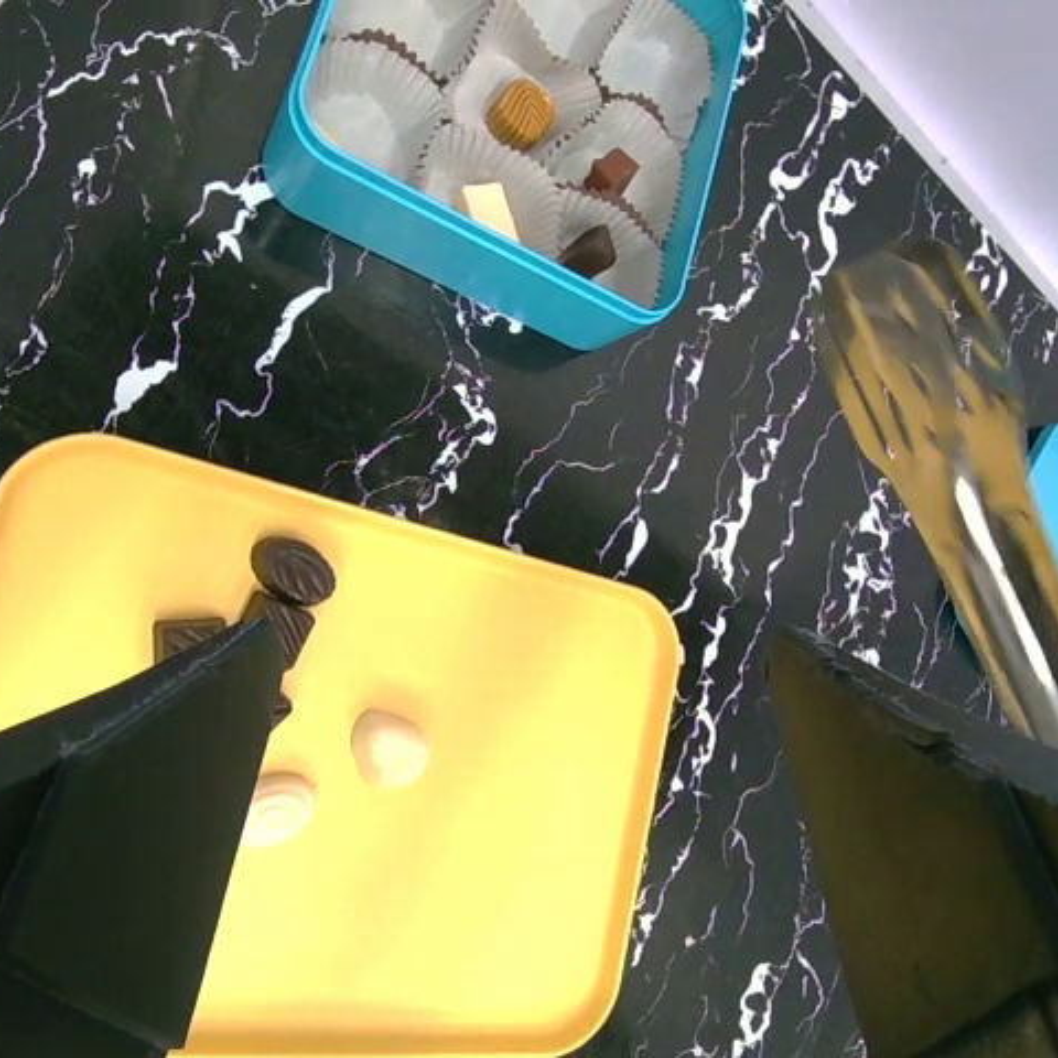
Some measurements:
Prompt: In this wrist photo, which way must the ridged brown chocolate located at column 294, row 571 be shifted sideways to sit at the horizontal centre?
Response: right

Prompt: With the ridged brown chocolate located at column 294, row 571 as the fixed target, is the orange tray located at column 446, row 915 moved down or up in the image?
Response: up

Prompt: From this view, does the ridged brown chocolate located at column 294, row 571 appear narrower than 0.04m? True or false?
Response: true

